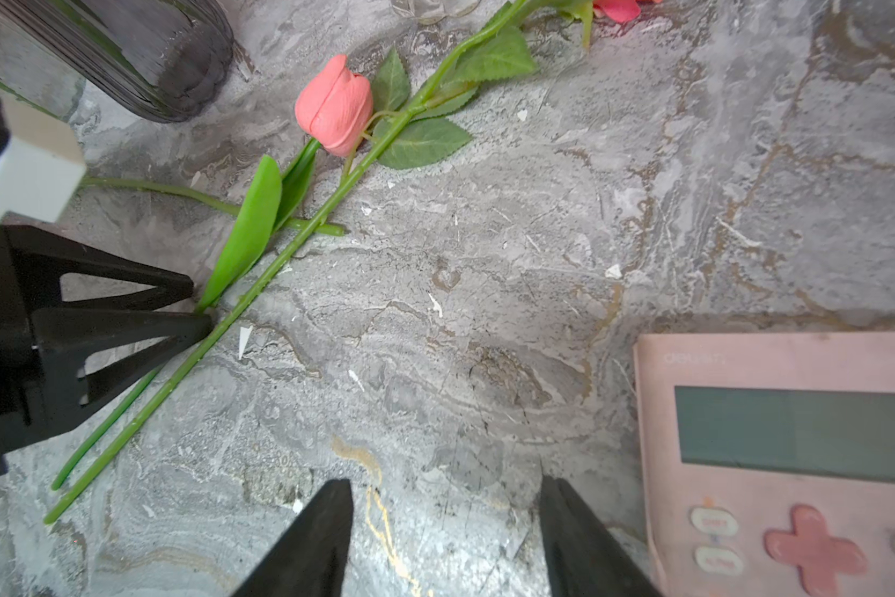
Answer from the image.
Of the pink bud and the pink calculator, the one the claw is nearest to is the pink calculator.
